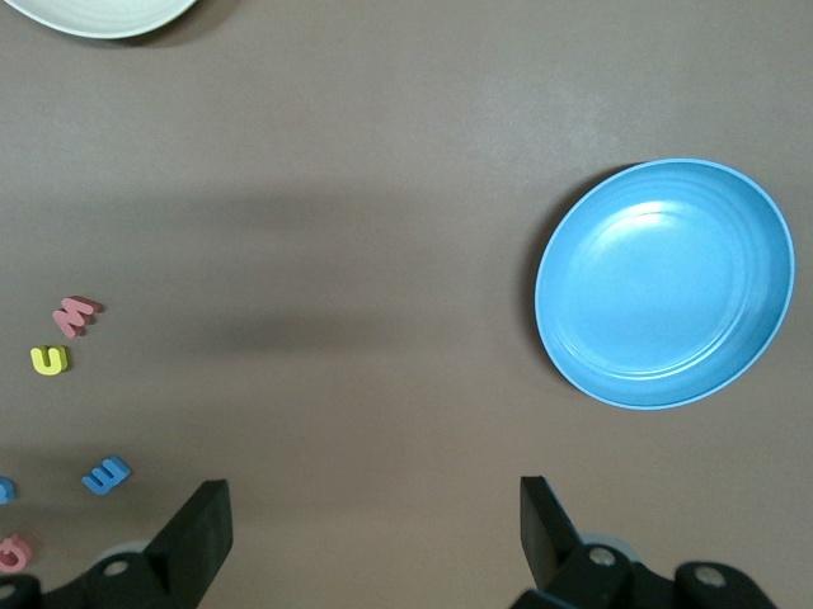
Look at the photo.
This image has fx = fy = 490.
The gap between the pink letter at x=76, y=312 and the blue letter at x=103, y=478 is 4 inches.
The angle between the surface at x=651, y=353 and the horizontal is 6°.
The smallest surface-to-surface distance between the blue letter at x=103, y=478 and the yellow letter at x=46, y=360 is 3 inches.
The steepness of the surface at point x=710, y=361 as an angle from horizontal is 32°.
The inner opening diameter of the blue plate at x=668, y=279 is 7 inches.
